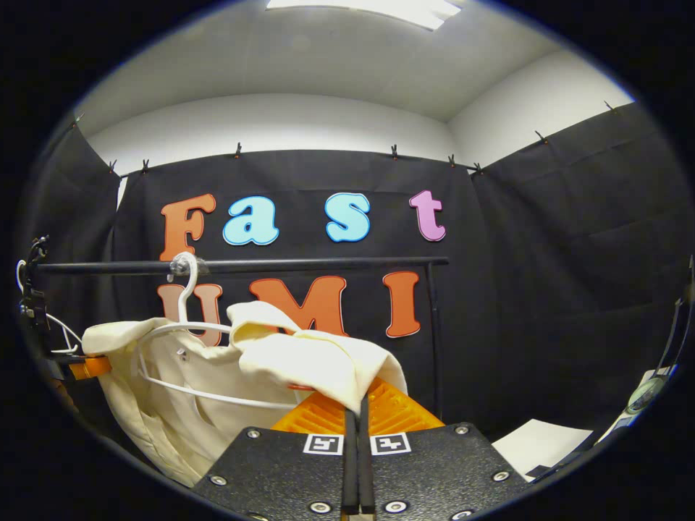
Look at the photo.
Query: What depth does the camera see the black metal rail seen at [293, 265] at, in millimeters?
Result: 307 millimeters
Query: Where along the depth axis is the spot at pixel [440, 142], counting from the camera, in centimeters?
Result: 175.4 centimeters
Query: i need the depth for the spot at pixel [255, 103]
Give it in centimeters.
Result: 131.0 centimeters
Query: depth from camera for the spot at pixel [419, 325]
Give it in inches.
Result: 36.7 inches
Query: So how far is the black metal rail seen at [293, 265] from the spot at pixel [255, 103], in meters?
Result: 1.858 meters
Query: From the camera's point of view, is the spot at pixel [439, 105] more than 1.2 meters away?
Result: yes
